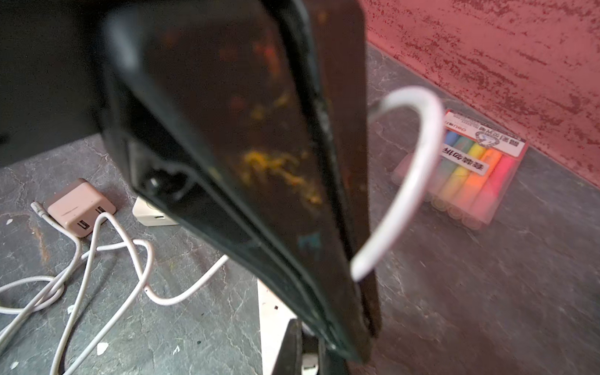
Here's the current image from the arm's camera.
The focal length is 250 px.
- What's the camera depth reading for point (120, 205)?
- 274 mm.
- What's the length of the vector from point (160, 353) to point (324, 328)?
- 186 mm.
- From the camera's point of view, how much farther is point (595, 79) than point (324, 328)?
- 186 mm.
- i need the depth for point (160, 353)
- 186 mm.
- Tell me how far into the scene point (504, 178) sits, measured from the camera.
- 248 mm.
- Give the depth of point (291, 347) relative to the camera.
- 76 mm.
- Could you work out the distance between point (120, 205) and point (286, 338)?
- 273 mm.
- Looking at this photo, what's the depth of point (286, 338)?
- 82 mm.
